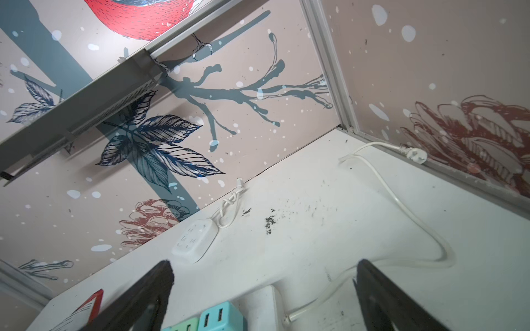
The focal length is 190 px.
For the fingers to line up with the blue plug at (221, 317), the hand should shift 4.5 centimetres left.
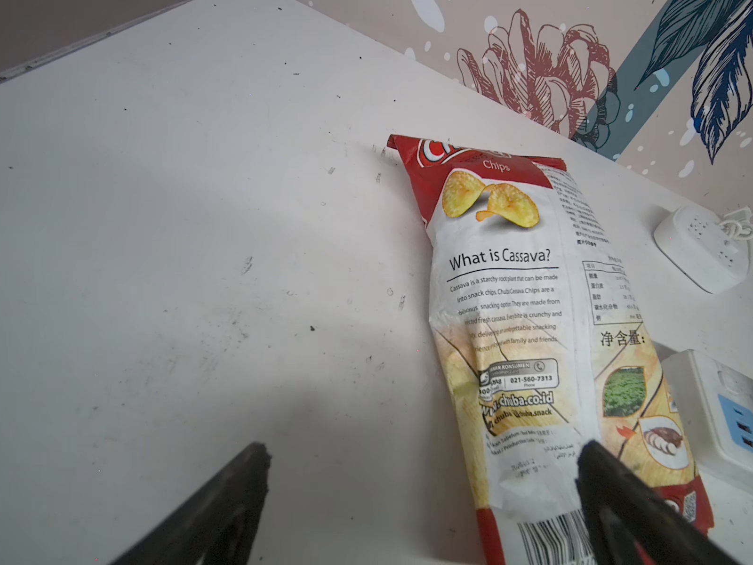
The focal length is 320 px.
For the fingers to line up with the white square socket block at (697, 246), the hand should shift 32.0 centimetres right.
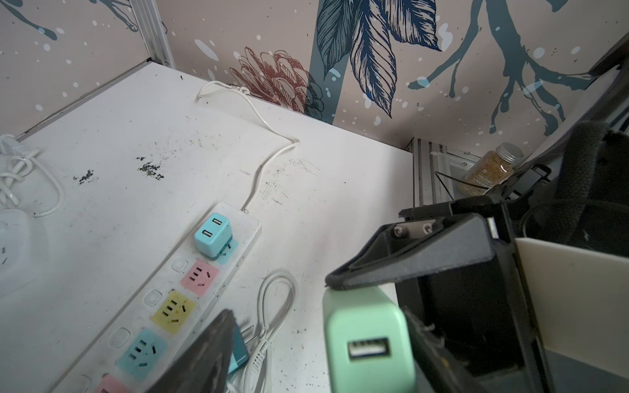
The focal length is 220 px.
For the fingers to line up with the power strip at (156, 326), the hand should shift 17.3 centimetres left.
